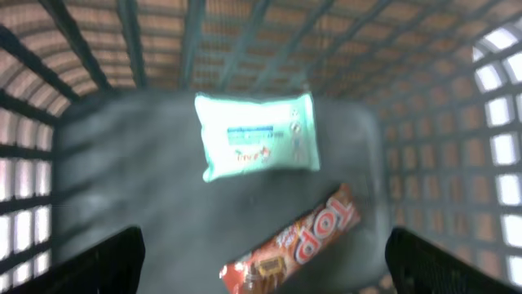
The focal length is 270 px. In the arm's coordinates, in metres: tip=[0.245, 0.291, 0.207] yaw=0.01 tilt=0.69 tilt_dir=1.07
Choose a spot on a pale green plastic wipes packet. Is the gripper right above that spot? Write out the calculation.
Pale green plastic wipes packet: at (258, 135)
Spot straight below the gripper: (191, 203)
Offset right in the image: about 0.060 m
Offset up in the image: about 0.069 m
Image right, in the arm's axes = (cos(yaw), sin(yaw)) = (cos(0.01), sin(0.01)) = (1.000, 0.010)
Image up, in the arm's axes = (-sin(yaw), cos(yaw)) = (-0.010, 1.000)
Move = offset right * image right + offset up * image up = 0.060 * (1.000, 0.010) + 0.069 * (-0.010, 1.000) = (0.059, 0.070) m
Goal = tip + move = (0.245, 0.291) + (0.059, 0.070) = (0.304, 0.361) m
Distance to move = sqrt(0.059^2 + 0.070^2) = 0.092 m
Lined up (within 0.02 m)? 0.092 >= 0.02, so no
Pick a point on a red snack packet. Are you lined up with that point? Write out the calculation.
Red snack packet: at (254, 274)
Spot straight below the gripper: (191, 203)
Offset right in the image: about 0.063 m
Offset up in the image: about -0.072 m
Image right, in the arm's axes = (cos(yaw), sin(yaw)) = (cos(0.01), sin(0.01)) = (1.000, 0.010)
Image up, in the arm's axes = (-sin(yaw), cos(yaw)) = (-0.010, 1.000)
Move = offset right * image right + offset up * image up = 0.063 * (1.000, 0.010) + (-0.072) * (-0.010, 1.000) = (0.064, -0.071) m
Goal = tip + move = (0.245, 0.291) + (0.064, -0.071) = (0.309, 0.220) m
Distance to move = sqrt(0.064^2 + (-0.071)^2) = 0.096 m
Lined up (within 0.02 m)? 0.096 >= 0.02, so no
